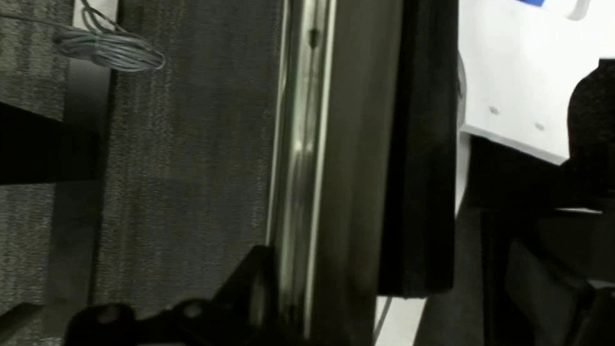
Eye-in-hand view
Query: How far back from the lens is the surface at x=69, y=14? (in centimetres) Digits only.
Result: 81.4
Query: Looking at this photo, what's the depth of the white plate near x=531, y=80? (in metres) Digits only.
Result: 0.192
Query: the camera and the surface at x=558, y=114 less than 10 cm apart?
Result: no
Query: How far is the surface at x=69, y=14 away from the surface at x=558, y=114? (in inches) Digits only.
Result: 33.6
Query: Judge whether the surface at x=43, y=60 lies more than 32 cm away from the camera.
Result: yes
